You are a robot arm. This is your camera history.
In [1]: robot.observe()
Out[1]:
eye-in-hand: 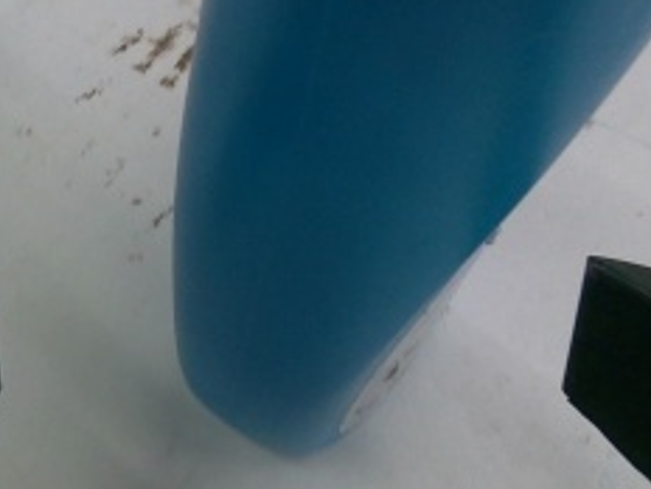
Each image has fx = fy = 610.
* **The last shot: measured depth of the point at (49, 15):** 20.4cm
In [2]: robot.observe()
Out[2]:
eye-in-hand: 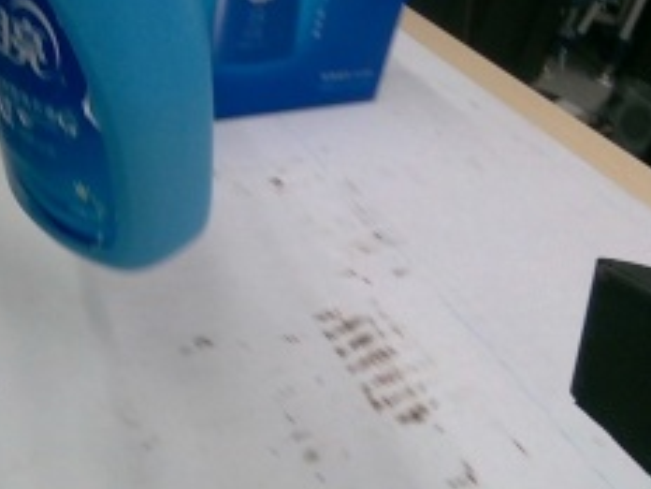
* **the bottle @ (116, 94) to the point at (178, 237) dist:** 4.5cm
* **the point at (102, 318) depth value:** 28.9cm
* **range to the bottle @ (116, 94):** 13.2cm
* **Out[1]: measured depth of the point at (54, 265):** 15.5cm
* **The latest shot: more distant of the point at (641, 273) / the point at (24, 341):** the point at (24, 341)
